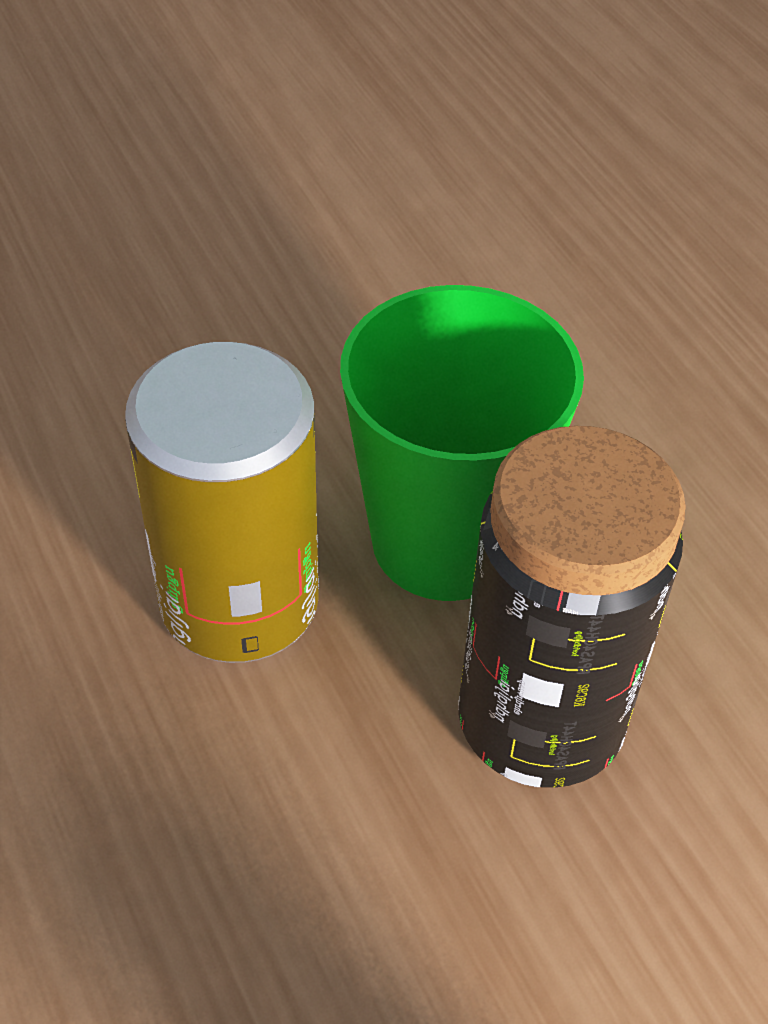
From where the camera stands, is the cup located at (449, 401) or the jar located at (567, 601) closer? Format: JSON
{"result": "jar"}

Say the depth of the can located at (228, 497). Report lengths in mm. Format: JSON
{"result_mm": 480}

Can you estimate how far the cup located at (449, 401) is from the jar located at (567, 601) in mm? Format: JSON
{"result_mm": 171}

What's nearer the camera in this picture, the spot at pixel (155, 551) or the spot at pixel (658, 482)? Format: JSON
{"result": "spot at pixel (658, 482)"}

